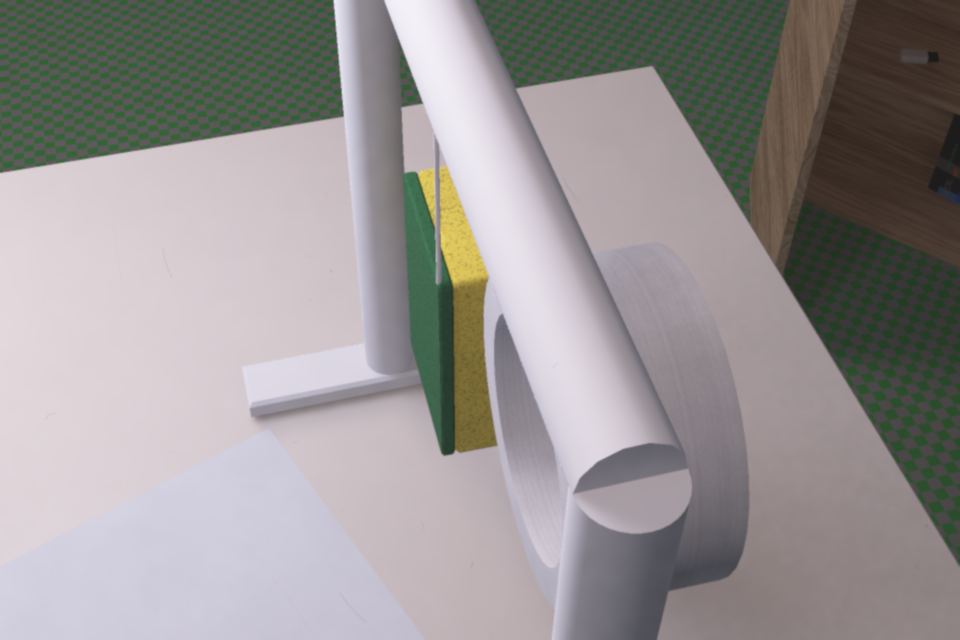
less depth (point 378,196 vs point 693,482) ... point 693,482
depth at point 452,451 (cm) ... 54.7
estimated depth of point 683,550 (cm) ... 33.6
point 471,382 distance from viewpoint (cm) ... 51.5
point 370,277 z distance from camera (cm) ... 63.1
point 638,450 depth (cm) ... 26.0
